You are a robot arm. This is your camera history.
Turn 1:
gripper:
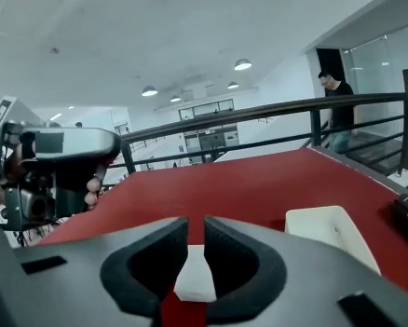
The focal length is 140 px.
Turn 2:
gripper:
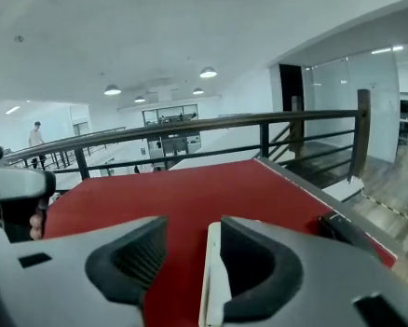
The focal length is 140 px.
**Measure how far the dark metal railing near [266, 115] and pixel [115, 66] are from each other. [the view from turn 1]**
approx 468 cm

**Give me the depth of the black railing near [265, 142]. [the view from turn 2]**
I'd estimate 102 cm.

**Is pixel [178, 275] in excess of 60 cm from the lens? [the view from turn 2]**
No

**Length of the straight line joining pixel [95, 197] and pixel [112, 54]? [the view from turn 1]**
It's about 453 cm.

